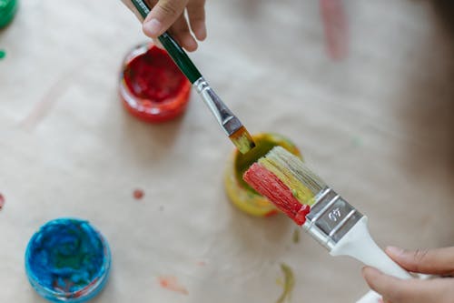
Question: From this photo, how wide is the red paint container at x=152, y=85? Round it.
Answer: 2 inches.

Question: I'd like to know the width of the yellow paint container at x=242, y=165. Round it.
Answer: 3 inches.

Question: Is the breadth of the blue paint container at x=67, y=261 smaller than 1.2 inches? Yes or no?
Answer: No.

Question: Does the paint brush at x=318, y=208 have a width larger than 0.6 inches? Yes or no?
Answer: Yes.

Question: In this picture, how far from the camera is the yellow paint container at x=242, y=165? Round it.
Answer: 29 inches.

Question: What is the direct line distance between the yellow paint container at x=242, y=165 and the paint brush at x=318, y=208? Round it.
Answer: 4 inches.

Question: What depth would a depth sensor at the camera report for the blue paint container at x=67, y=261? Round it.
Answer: 29 inches.

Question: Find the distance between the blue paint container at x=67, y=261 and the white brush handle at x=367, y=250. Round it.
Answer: 10 inches.

